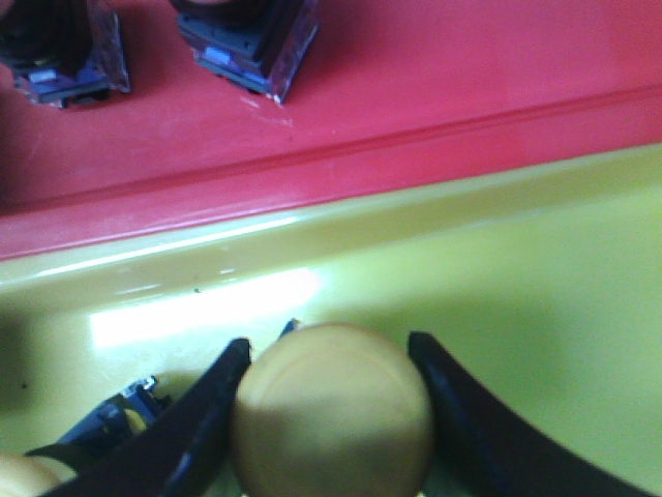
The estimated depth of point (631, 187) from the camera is 176 mm.
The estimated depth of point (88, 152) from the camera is 193 mm.
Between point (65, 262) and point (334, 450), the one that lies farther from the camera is point (65, 262).
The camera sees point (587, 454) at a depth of 174 mm.
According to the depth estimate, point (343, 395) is 87 mm from the camera.
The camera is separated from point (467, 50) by 185 mm.
